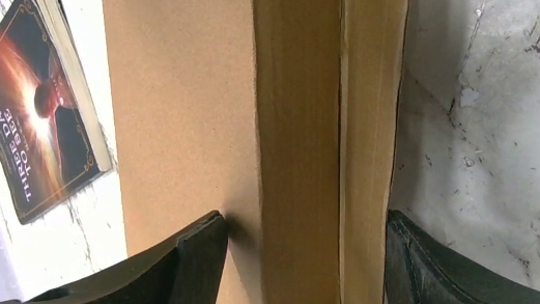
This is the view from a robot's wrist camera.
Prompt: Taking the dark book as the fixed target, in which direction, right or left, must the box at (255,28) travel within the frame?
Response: Left

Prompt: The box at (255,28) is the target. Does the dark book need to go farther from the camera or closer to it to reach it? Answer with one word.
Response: Closer

